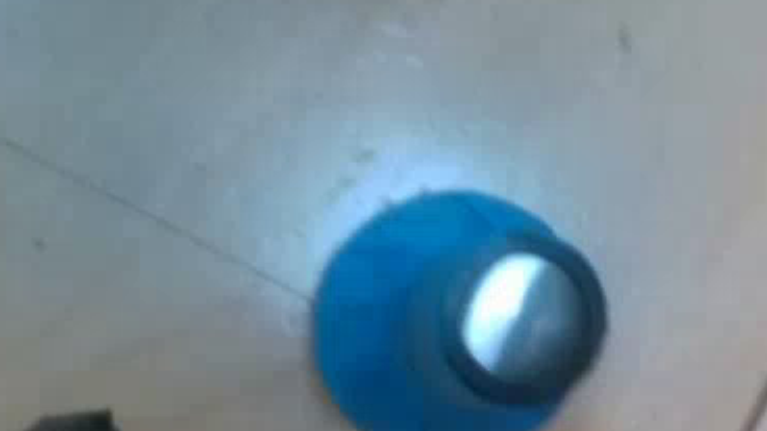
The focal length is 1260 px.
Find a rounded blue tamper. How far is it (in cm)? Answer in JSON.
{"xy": [461, 321], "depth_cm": 16.6}
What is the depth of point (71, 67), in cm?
22.9
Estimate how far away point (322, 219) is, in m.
0.235
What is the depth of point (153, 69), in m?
0.232
